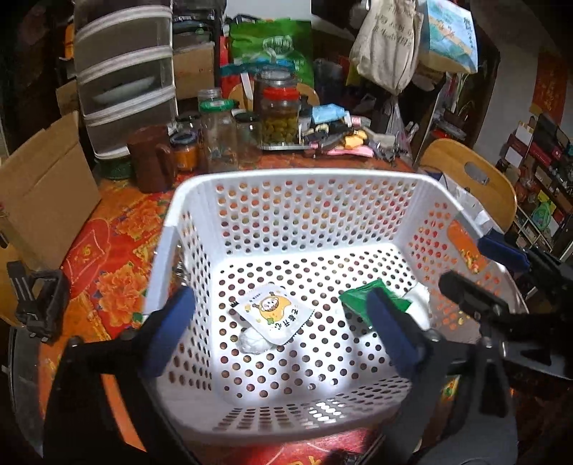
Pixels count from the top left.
Give the 3D distance separating the spot at [355, 282] and the spot at [160, 335].
A) 11.1 centimetres B) 23.4 centimetres
B
what is distance of the spot at [355, 282] to the camera
A) 15.9 centimetres B) 25.6 centimetres
B
How much farther off is the spot at [257, 49] than the spot at [162, 89]?
A) 16.2 centimetres B) 34.5 centimetres C) 73.6 centimetres
B
Which of these two is further from the camera: the spot at [253, 336], the spot at [160, 335]?
A) the spot at [160, 335] B) the spot at [253, 336]
B
what is distance between the spot at [253, 336] and the spot at [257, 49]
A) 56.1 centimetres B) 99.9 centimetres
B
I want to know how far the spot at [186, 114] is from the camera.
A) 41.1 centimetres B) 13.8 centimetres C) 28.5 centimetres D) 19.8 centimetres
A
how far apart the spot at [200, 245] and the spot at [186, 114]
A) 9.5 centimetres B) 22.8 centimetres C) 14.7 centimetres D) 35.5 centimetres
D
Would you say the spot at [200, 245] sits under 33 centimetres away from the camera?
A) Yes B) No
A
